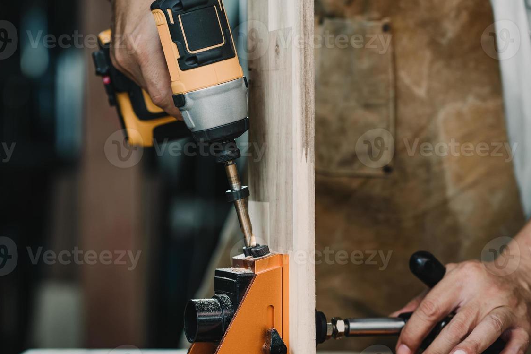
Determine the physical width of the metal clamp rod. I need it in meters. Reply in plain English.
Around 0.017 m across.
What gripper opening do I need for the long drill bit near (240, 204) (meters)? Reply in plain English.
Best guess: 0.010 m.
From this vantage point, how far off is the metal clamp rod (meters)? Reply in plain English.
Roughly 0.874 m.
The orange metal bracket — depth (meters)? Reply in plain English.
Around 0.782 m.
